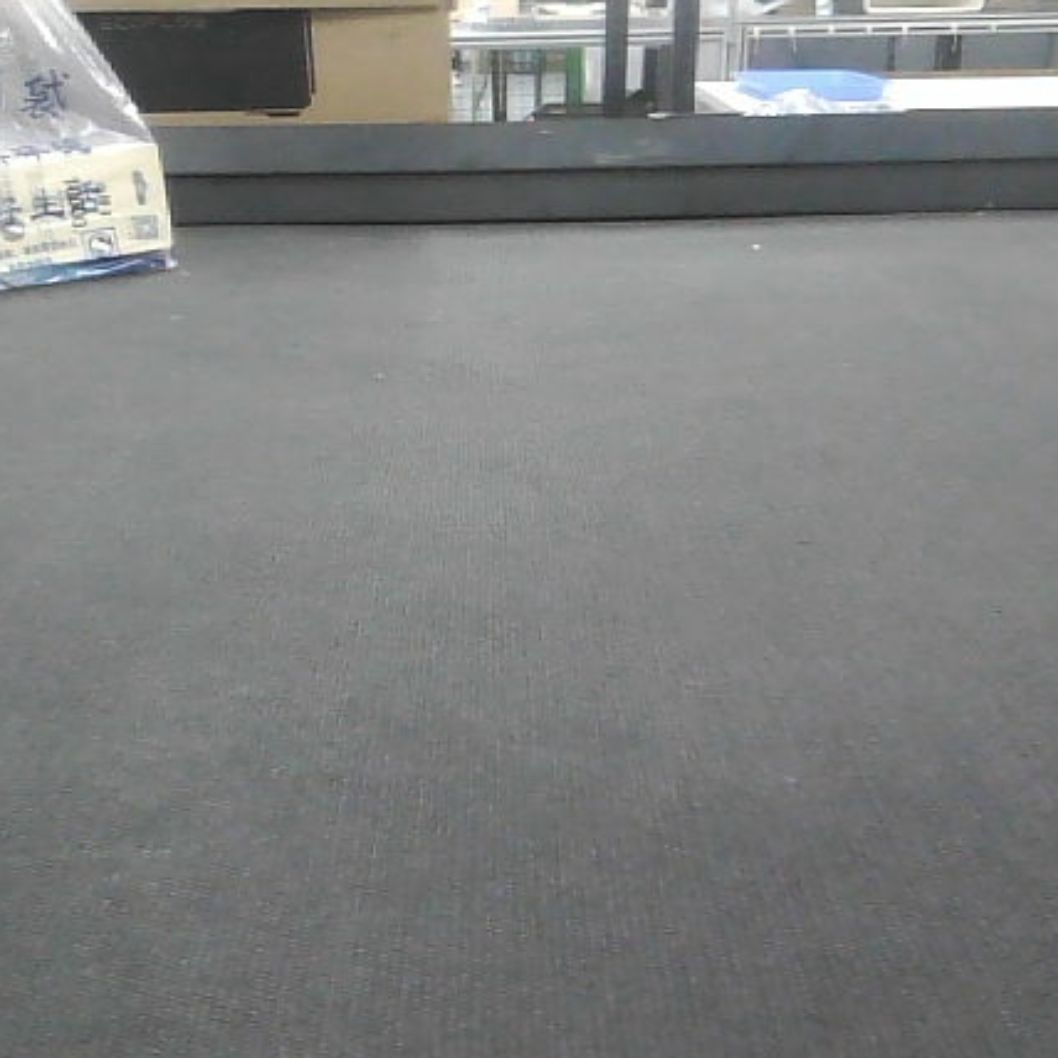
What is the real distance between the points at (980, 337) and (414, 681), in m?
0.457
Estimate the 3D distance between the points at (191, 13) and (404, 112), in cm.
18.5
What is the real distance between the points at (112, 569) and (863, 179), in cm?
76.7
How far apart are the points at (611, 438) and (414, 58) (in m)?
0.584
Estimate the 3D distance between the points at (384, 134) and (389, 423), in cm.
49.8
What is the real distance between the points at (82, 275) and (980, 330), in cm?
58.1
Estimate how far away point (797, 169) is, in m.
0.979
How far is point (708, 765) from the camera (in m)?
0.318
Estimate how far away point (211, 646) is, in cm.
37.8
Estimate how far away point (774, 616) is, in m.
0.392
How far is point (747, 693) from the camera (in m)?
0.350
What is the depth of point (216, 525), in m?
0.464
